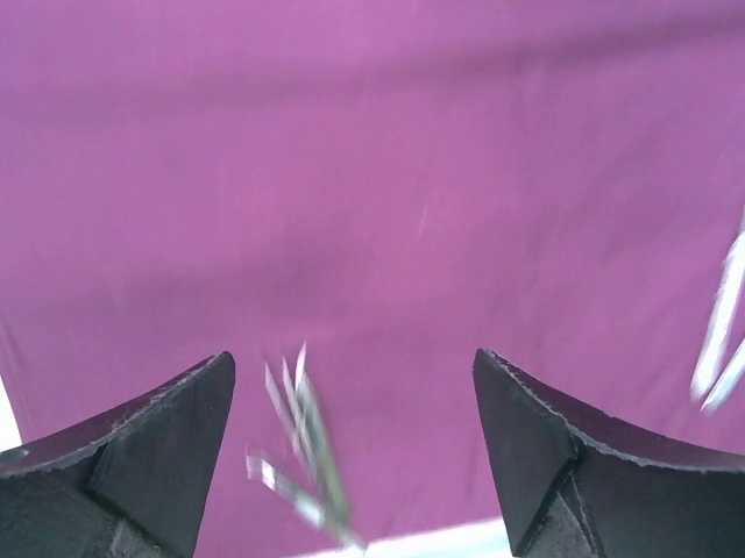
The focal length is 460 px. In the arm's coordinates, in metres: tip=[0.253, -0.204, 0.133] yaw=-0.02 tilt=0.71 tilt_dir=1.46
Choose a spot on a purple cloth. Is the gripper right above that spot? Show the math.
Purple cloth: pixel (399, 185)
Going straight down, the gripper lands at: (346, 297)
Offset right in the image: about 0.030 m
Offset up in the image: about 0.065 m
Image right, in the arm's axes = (cos(yaw), sin(yaw)) = (cos(-0.02), sin(-0.02)) = (1.000, -0.020)
Image up, in the arm's axes = (-sin(yaw), cos(yaw)) = (0.020, 1.000)
Move = offset right * image right + offset up * image up = 0.030 * (1.000, -0.020) + 0.065 * (0.020, 1.000) = (0.031, 0.064) m
Goal = tip + move = (0.253, -0.204) + (0.031, 0.064) = (0.284, -0.140) m
Length of the move = sqrt(0.031^2 + 0.064^2) = 0.071 m
Lined up (within 0.02 m)? 0.071 >= 0.02, so no
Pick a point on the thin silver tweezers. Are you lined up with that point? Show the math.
Thin silver tweezers: pixel (707, 378)
Going straight down, the gripper lands at: (346, 297)
Offset right in the image: about 0.237 m
Offset up in the image: about -0.056 m
Image right, in the arm's axes = (cos(yaw), sin(yaw)) = (cos(-0.02), sin(-0.02)) = (1.000, -0.020)
Image up, in the arm's axes = (-sin(yaw), cos(yaw)) = (0.020, 1.000)
Move = offset right * image right + offset up * image up = 0.237 * (1.000, -0.020) + (-0.056) * (0.020, 1.000) = (0.236, -0.061) m
Goal = tip + move = (0.253, -0.204) + (0.236, -0.061) = (0.489, -0.265) m
Length of the move = sqrt(0.236^2 + (-0.061)^2) = 0.244 m
Lined up (within 0.02 m)? 0.244 >= 0.02, so no
